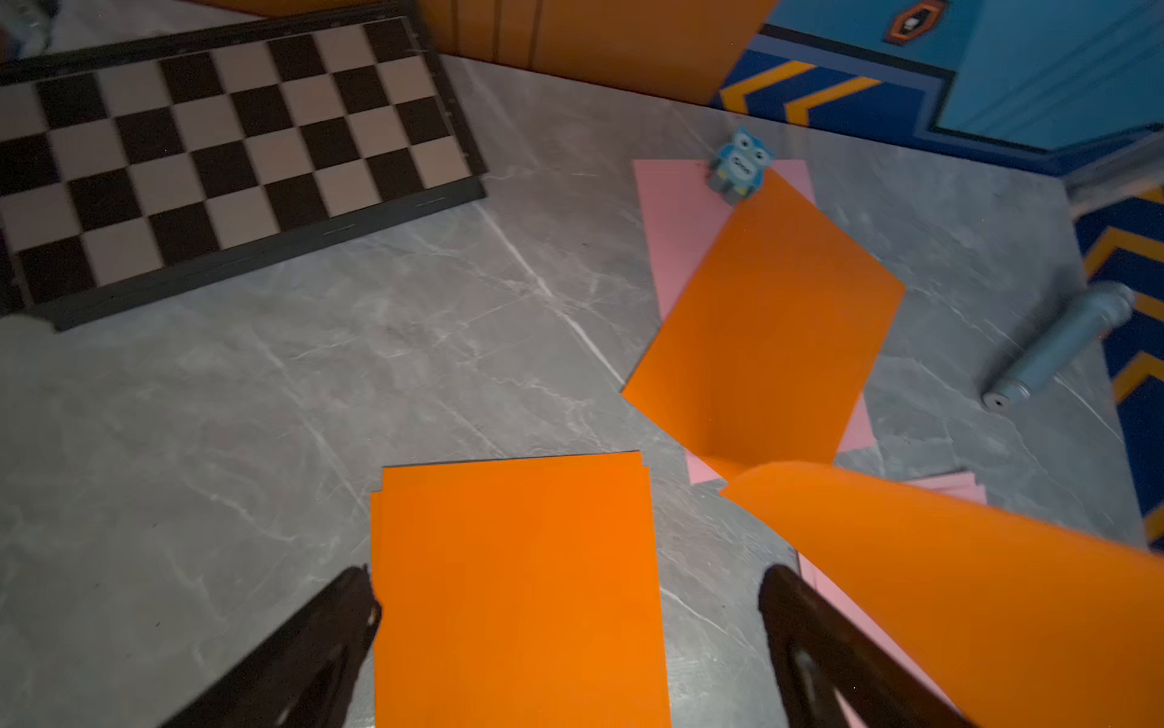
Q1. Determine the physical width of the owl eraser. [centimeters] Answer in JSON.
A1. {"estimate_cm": 5.5}

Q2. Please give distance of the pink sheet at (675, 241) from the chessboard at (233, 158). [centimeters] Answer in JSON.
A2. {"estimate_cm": 36.0}

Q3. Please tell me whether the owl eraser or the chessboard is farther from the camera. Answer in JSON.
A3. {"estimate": "owl eraser"}

